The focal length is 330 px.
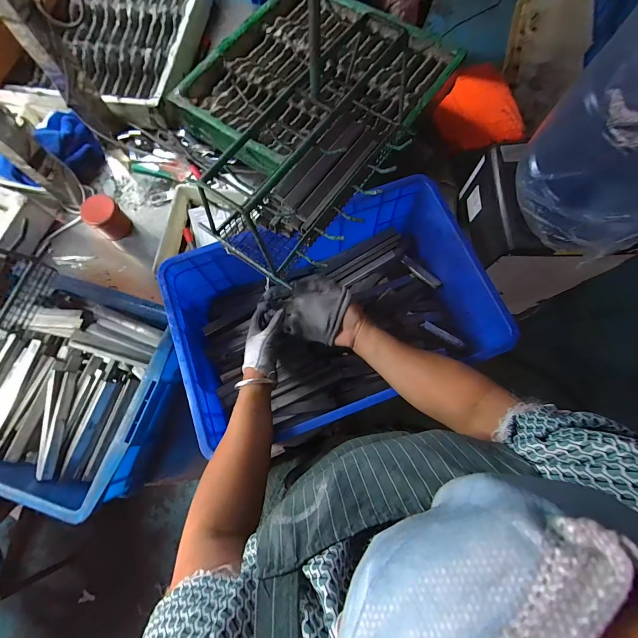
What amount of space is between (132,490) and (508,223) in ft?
2.888

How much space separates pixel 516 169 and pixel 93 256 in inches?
37.22

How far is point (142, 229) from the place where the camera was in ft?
2.695

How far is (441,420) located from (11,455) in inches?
27.93

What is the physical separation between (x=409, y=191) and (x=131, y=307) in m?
0.559

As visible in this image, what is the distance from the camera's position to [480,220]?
28.87 inches

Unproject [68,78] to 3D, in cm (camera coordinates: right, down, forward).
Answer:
(-52.7, -50.7, 70.2)

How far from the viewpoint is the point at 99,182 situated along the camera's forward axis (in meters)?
0.848

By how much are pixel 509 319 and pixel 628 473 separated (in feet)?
1.160

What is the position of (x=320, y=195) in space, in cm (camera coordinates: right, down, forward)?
(0.2, -16.9, 45.6)

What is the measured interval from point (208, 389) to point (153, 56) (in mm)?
889

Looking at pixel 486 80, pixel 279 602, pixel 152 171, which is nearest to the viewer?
pixel 279 602

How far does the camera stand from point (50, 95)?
0.841 m

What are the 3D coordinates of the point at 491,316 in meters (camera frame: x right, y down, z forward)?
(0.290, -0.003, 0.561)

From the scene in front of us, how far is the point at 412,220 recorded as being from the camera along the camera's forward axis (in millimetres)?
699

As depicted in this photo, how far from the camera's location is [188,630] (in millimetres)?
231

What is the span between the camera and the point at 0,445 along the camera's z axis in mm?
579

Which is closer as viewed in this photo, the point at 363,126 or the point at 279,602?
the point at 279,602

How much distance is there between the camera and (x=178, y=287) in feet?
1.996

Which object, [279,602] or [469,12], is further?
[469,12]

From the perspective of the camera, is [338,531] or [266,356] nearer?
[338,531]

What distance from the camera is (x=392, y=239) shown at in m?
0.677

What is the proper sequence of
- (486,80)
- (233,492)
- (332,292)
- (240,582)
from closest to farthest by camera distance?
(240,582) → (233,492) → (332,292) → (486,80)
